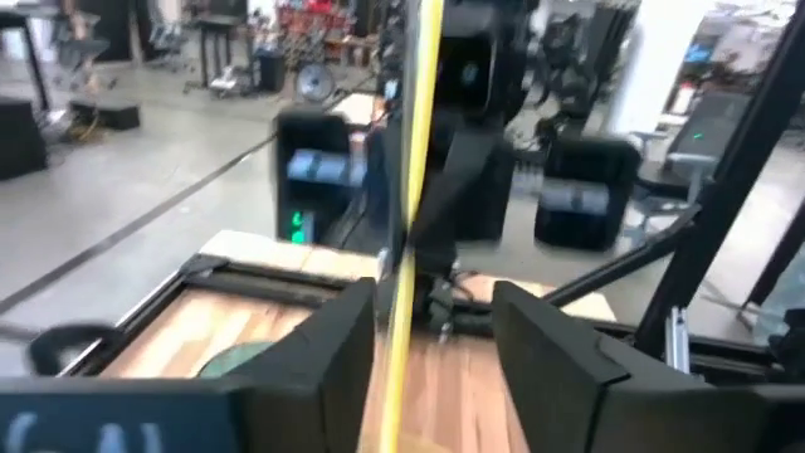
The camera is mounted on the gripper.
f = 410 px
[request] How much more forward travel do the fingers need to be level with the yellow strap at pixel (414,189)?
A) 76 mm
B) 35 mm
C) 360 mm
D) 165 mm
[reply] A
